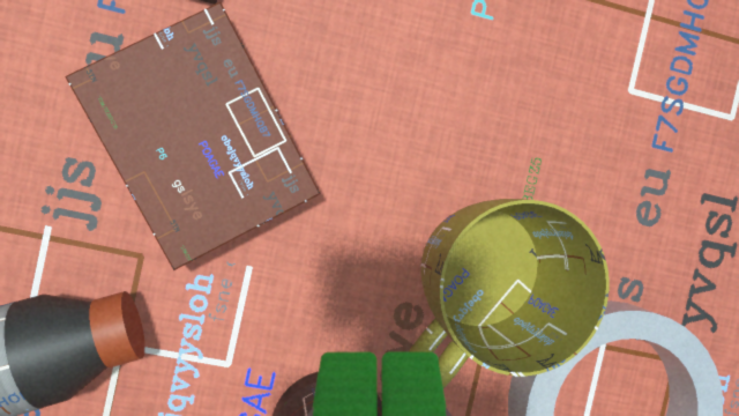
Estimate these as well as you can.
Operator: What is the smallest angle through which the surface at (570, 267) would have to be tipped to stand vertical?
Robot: 5 deg
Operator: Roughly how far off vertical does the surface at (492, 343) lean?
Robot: 7 deg
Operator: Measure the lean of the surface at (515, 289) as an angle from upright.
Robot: 90 deg
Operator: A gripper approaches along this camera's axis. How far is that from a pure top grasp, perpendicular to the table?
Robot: 10 deg
